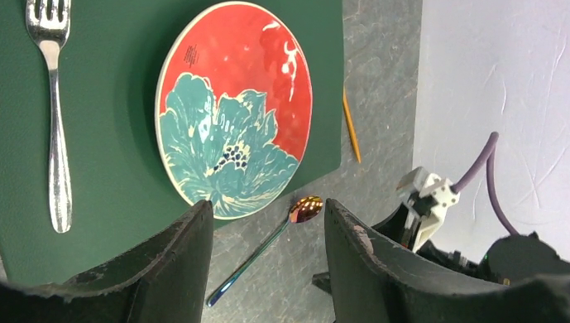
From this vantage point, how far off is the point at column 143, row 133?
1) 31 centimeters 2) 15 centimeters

1)

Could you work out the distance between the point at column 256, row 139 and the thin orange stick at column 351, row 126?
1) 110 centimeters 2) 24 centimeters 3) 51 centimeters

2)

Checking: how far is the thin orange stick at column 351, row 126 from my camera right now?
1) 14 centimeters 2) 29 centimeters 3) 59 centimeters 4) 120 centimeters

3)

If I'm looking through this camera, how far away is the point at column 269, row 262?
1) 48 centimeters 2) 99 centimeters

1)

